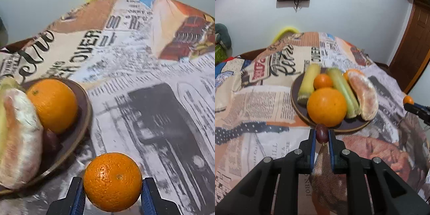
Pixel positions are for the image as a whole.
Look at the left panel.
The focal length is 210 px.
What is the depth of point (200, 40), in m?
0.36
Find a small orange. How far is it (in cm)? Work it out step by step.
Pixel: (112, 181)
Edges: (83, 186), (142, 178)
Size in pixels = sqrt((142 - 83)^2 + (186 - 178)^2) = 60 px
Physical size ≈ 3.3 cm
Depth = focal length * physical size / size in pixels = 210 * 3.3 / 60 = 11.6 cm
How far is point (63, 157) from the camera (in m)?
0.20
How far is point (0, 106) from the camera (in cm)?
21.6
